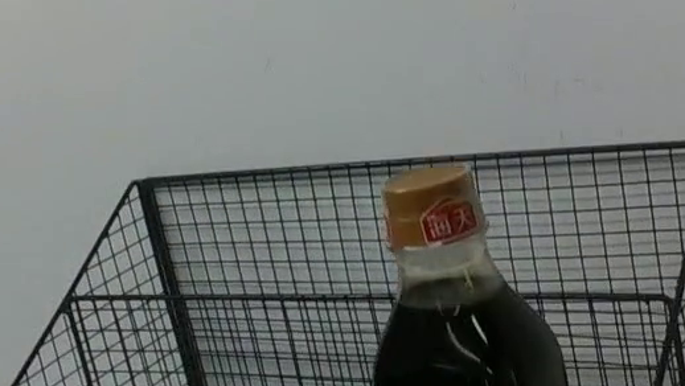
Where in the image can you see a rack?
[233, 385]

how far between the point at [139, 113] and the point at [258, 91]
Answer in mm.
around 93 mm

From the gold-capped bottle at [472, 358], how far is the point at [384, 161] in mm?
around 285 mm

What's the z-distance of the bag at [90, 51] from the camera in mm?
I can't find the bag in this picture.

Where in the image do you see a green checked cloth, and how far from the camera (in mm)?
I don't see any green checked cloth in this image.

